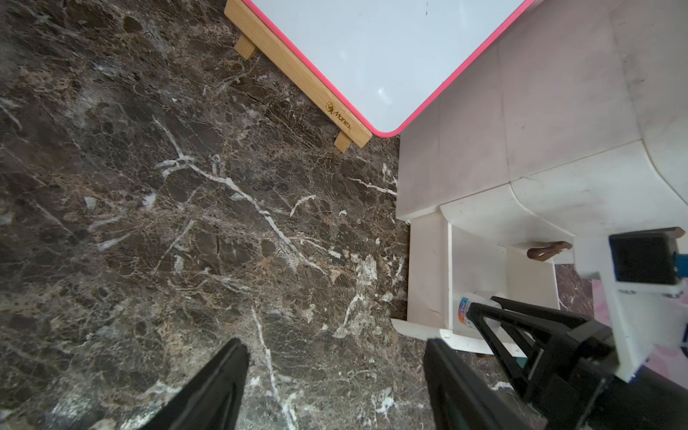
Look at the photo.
What is the lateral distance, with direction, from the gripper tips to the whiteboard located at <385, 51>?
Answer: Roughly 5.1 centimetres right for the whiteboard.
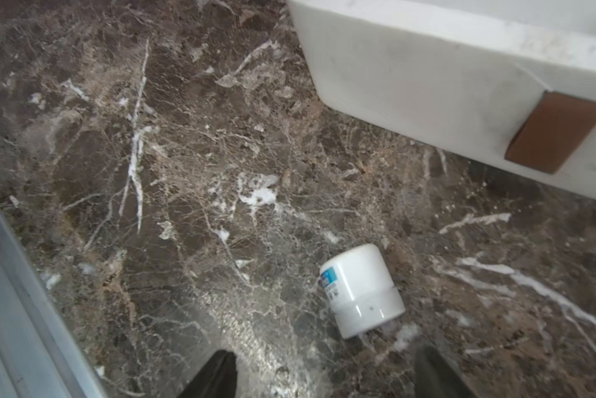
What is the lateral distance, with direction, from the gripper tips to the white can?
Answer: Roughly 1.6 centimetres right for the white can.
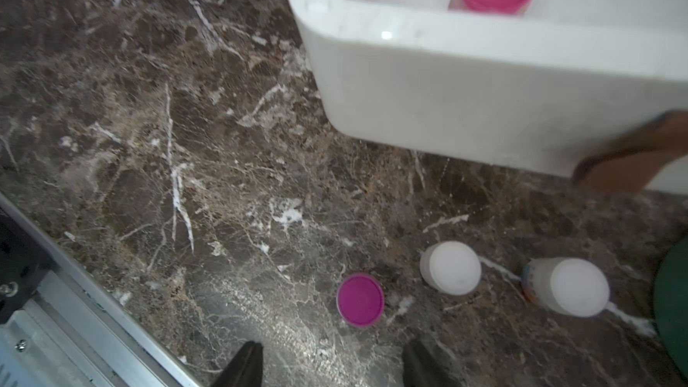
What is the lateral distance, with direction, from the gripper tips to the white can located at <564, 283>?
Answer: Roughly 14.7 centimetres right for the white can located at <564, 283>.
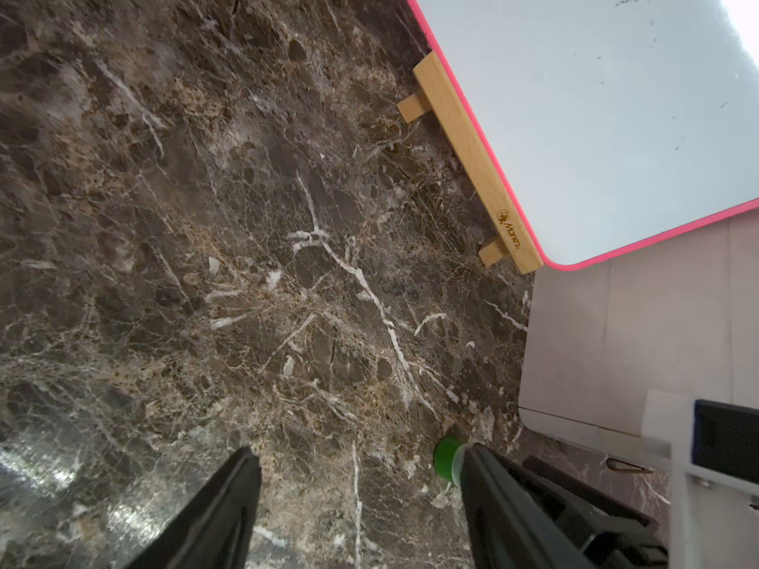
What is the lateral distance, with direction, from the gripper tips to the wooden stand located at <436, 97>?
Answer: Roughly 6.0 centimetres right for the wooden stand.
